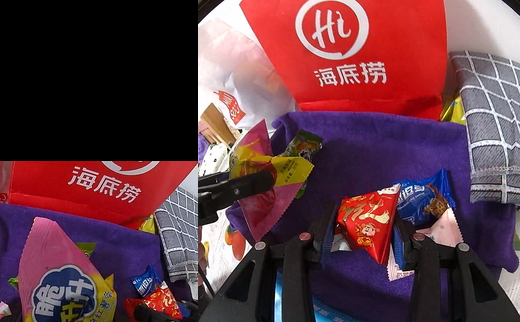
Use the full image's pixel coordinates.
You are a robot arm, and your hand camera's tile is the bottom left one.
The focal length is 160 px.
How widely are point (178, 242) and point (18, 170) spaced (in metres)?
0.28

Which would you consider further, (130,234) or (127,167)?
(130,234)

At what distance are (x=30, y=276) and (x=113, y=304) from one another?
4.8 cm

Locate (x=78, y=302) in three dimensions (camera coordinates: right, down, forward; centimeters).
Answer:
(-0.9, 3.0, 7.5)

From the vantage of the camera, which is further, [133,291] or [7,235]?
[133,291]

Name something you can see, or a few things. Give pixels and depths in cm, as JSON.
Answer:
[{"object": "pink-and-yellow crinkled snack bag", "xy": [62, 304], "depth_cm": 7.2}]

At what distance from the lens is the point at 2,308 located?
4.26 inches

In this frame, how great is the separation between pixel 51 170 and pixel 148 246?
205 millimetres

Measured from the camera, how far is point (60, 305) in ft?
0.24

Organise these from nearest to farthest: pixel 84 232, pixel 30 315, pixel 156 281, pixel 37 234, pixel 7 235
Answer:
1. pixel 30 315
2. pixel 37 234
3. pixel 7 235
4. pixel 84 232
5. pixel 156 281

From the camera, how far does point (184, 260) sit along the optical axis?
0.27m

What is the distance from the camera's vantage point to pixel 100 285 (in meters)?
0.08

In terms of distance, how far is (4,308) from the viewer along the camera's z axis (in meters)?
0.11

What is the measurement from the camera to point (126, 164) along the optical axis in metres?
0.17

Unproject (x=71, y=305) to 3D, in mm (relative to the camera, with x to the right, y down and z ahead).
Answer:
(-13, 31, 74)

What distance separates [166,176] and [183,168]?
0.03 metres

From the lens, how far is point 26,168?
14.6 centimetres

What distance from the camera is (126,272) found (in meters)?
0.24
